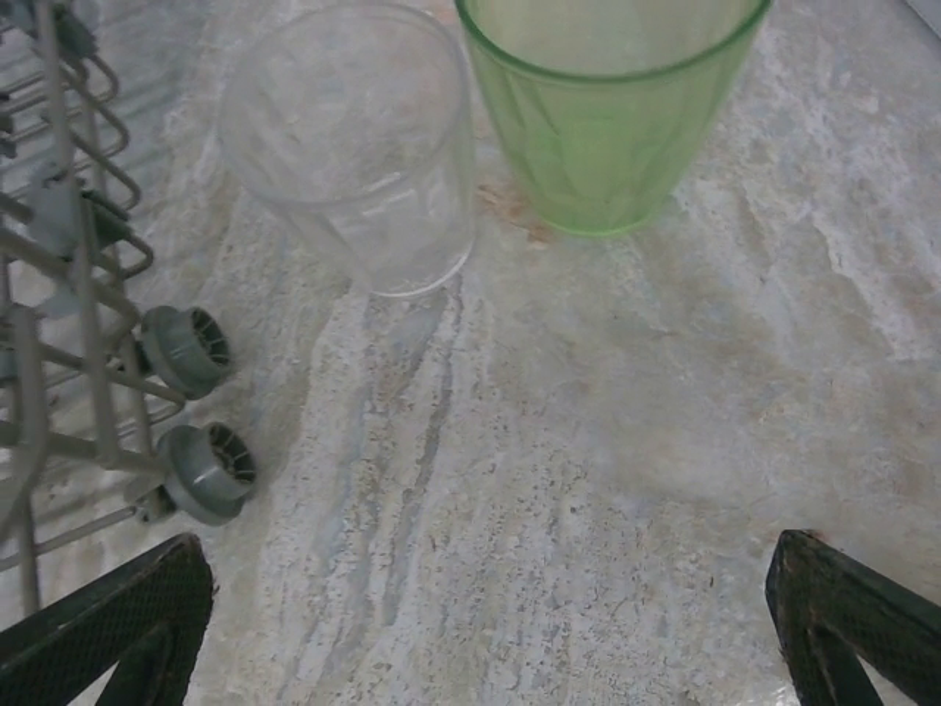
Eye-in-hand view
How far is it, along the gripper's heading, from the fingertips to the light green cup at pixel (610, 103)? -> 0.083 metres
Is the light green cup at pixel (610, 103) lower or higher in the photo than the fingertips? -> higher
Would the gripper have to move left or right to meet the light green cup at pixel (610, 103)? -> right
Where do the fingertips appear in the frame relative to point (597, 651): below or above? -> above
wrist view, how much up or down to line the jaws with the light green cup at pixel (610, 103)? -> 0.066 metres up
